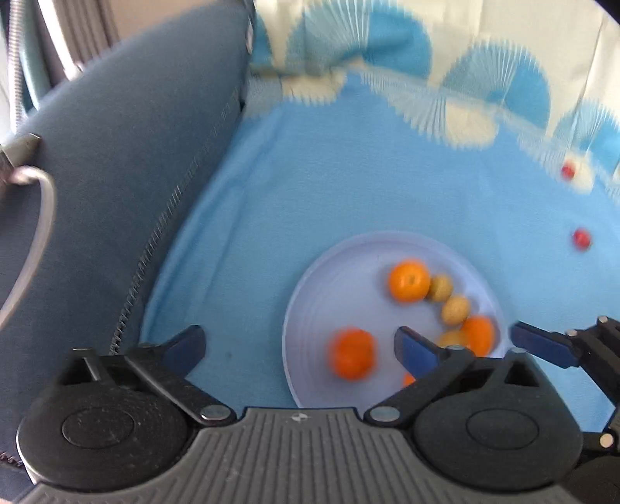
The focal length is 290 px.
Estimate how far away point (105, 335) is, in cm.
16.9
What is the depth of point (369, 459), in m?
0.046
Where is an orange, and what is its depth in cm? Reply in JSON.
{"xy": [352, 353], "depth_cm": 19.8}
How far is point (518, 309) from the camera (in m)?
0.240
